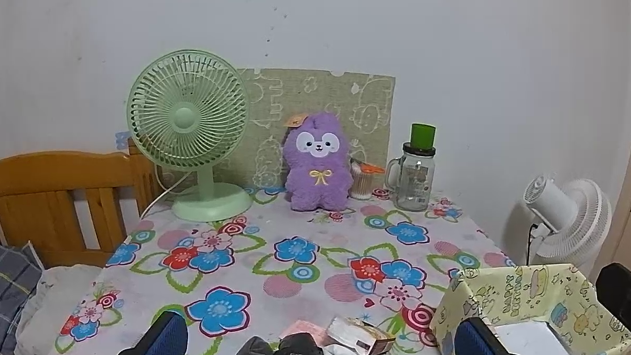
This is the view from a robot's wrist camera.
### If this camera image were flipped horizontally once, which side of the purple plush toy would the green fan be on: left or right?
(a) right (b) left
a

### In a left-to-right scan of the image, is the green fan met after or before the midpoint?
(a) after (b) before
b

### Reading the image line by line, starting at the top like a page of text, which of the green fan or the purple plush toy comes earlier?
(a) the green fan (b) the purple plush toy
a

